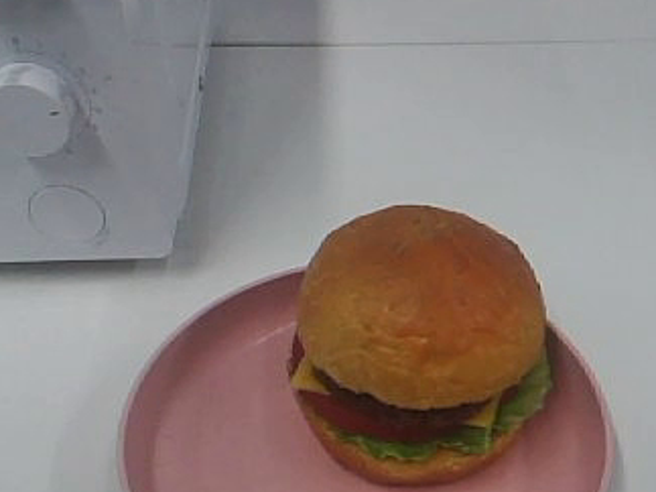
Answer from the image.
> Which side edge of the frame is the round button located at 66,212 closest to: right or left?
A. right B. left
B
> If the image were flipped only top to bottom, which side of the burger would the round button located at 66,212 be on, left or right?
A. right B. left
B
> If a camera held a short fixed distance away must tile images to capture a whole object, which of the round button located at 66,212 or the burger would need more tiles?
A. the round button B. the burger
B
